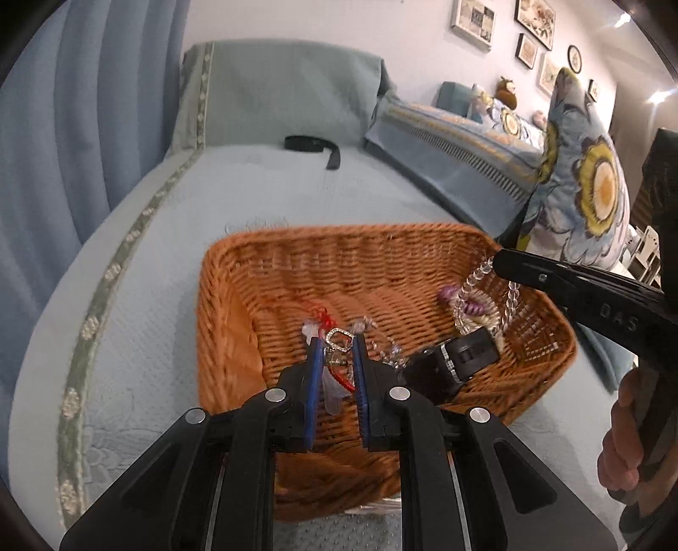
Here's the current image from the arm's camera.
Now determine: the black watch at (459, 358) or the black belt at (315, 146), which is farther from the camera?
The black belt
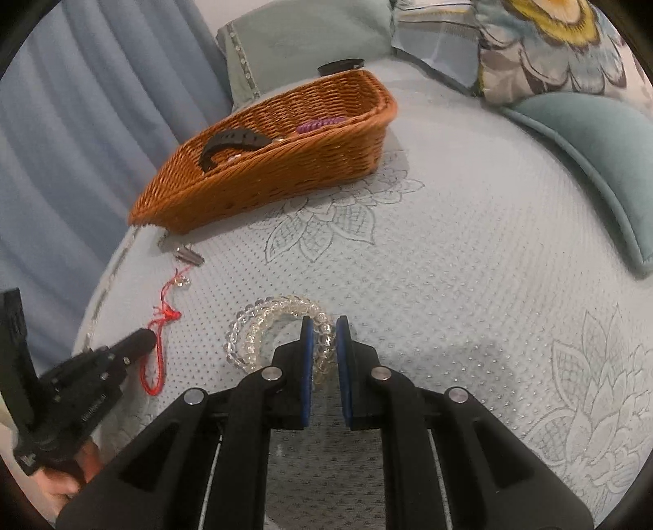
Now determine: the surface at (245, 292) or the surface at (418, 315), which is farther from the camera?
The surface at (245, 292)
